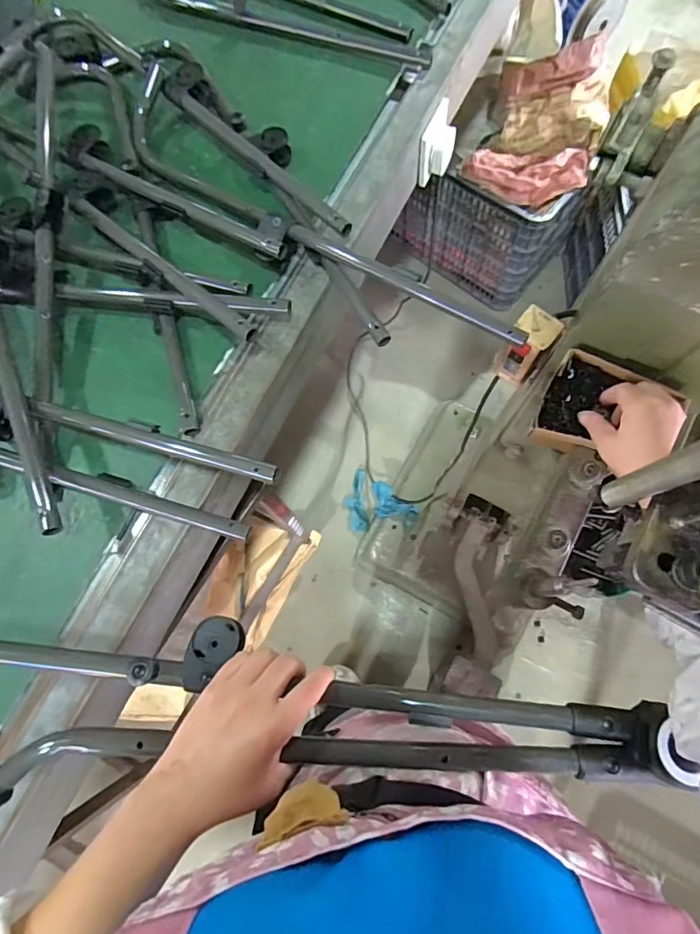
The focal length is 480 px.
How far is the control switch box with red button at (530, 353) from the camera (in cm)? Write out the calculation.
Edge pixels: (546, 312), (509, 382)
True size ≈ 10.3 cm
Apparent size = √((546 − 509)² + (382 − 312)²) = 79 px
Distance from the camera = focal length × true size / apparent size = 480 × 10.3 / 79 = 62.6 cm
